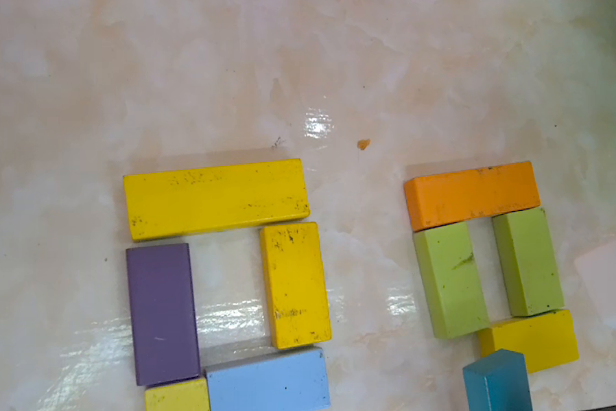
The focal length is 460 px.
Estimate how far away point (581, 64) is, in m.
0.34
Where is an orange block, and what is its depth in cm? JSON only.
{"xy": [483, 192], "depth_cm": 28.0}
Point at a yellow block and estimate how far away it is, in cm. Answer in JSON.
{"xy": [195, 200], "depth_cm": 22.8}
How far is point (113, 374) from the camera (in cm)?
22.1
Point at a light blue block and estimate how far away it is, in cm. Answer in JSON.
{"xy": [264, 389], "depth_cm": 22.7}
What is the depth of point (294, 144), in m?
0.26
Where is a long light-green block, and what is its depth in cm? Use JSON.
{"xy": [452, 283], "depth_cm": 26.6}
